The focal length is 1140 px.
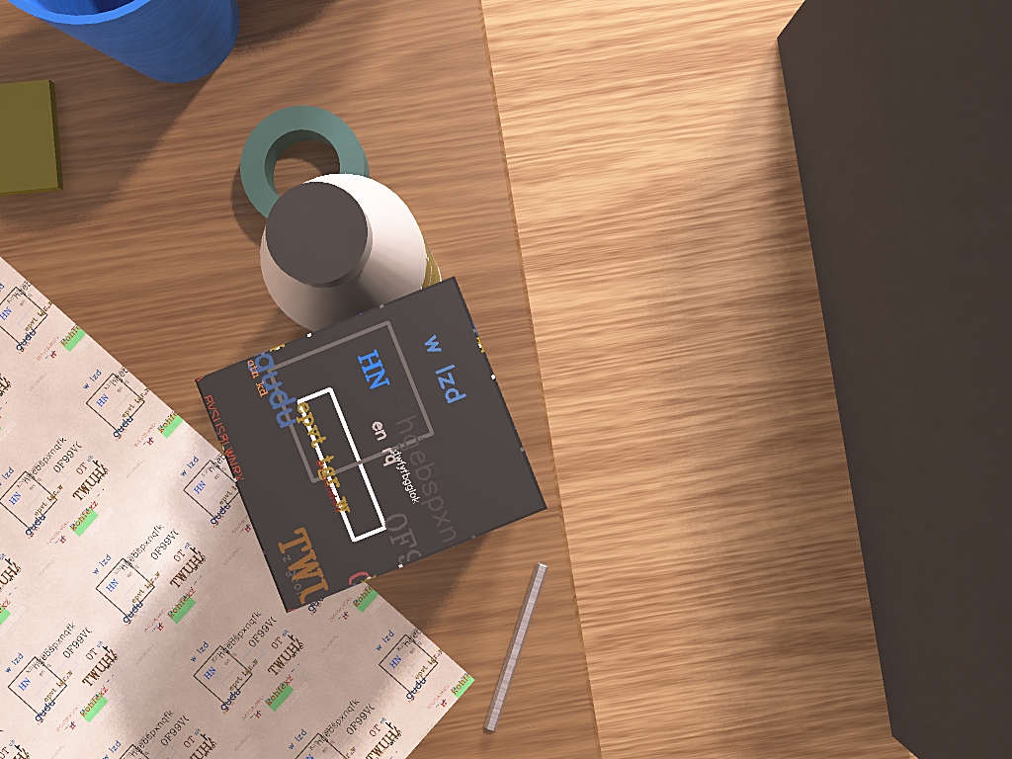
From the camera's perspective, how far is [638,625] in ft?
4.206

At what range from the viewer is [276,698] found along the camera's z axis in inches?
19.58

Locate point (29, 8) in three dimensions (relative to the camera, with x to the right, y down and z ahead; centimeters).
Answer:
(-16.2, -12.6, 38.9)

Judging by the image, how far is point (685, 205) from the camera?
1.292 metres

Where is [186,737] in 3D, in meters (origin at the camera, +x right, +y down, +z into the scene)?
(-0.139, 0.156, 0.497)

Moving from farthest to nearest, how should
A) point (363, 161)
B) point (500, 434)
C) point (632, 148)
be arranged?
point (632, 148), point (363, 161), point (500, 434)

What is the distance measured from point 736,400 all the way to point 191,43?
3.055ft

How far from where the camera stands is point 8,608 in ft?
1.634

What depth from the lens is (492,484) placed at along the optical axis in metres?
0.303

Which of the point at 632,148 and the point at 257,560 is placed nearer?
the point at 257,560

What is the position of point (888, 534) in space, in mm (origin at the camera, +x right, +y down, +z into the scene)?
(394, 159, 1177)

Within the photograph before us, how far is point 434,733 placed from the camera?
49.7 cm

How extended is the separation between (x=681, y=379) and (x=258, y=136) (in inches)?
34.07

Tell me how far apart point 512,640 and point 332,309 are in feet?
0.640

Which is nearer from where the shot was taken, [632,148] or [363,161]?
[363,161]

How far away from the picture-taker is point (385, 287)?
14.56 inches

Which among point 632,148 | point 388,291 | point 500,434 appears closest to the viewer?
point 500,434

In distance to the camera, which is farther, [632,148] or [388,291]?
[632,148]

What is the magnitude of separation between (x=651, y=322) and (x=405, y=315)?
100.4cm

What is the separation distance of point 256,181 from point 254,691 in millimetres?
220

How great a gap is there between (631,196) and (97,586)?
906mm

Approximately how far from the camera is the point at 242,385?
0.996 ft

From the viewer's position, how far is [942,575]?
104.2cm
